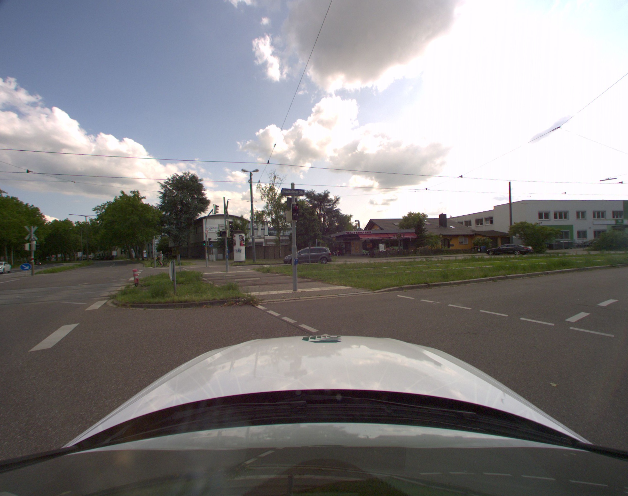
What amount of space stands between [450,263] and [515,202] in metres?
40.9

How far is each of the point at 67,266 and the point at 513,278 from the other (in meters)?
47.8

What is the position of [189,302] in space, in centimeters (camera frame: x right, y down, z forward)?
(-344, 148, 628)

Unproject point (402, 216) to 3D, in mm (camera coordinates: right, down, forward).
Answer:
(15052, -5233, 42031)

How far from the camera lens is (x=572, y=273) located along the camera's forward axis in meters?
10.3

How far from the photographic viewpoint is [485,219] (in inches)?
2069

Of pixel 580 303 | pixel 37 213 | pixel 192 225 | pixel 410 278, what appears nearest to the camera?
pixel 580 303

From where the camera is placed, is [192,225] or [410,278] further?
[192,225]

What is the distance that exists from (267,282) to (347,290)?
4219 mm

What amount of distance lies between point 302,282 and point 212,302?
4.44 meters

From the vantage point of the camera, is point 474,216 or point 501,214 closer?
point 501,214

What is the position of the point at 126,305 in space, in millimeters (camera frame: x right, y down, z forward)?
(-5334, 1617, 6543)

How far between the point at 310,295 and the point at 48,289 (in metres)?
13.2

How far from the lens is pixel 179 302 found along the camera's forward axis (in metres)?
6.27

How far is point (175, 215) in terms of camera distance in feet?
157

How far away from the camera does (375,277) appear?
1067 cm

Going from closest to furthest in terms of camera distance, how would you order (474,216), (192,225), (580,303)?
1. (580,303)
2. (192,225)
3. (474,216)

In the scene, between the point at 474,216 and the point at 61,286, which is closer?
the point at 61,286

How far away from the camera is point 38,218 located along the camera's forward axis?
61.0 meters

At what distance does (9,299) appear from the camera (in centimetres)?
868

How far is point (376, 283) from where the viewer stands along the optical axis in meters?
8.49

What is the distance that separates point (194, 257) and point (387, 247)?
147ft

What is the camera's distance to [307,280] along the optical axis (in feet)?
35.7
